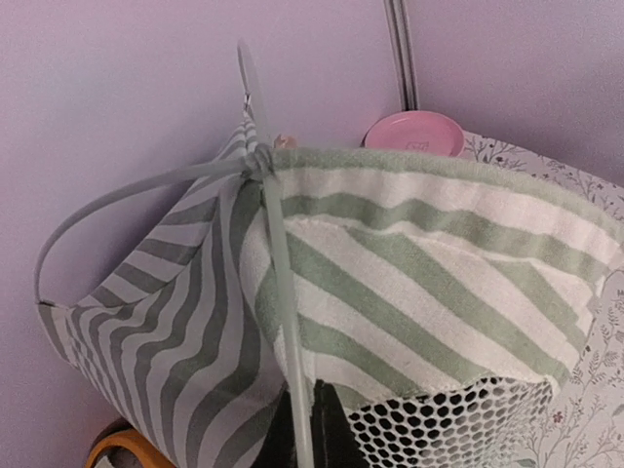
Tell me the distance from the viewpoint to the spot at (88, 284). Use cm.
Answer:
33.1
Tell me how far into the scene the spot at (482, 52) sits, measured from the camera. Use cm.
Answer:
51.0
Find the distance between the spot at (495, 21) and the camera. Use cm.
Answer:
44.4
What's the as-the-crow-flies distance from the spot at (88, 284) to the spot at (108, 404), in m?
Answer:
0.220
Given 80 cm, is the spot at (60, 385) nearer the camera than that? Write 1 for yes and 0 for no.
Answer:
1
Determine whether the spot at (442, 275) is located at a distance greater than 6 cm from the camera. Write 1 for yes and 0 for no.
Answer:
1
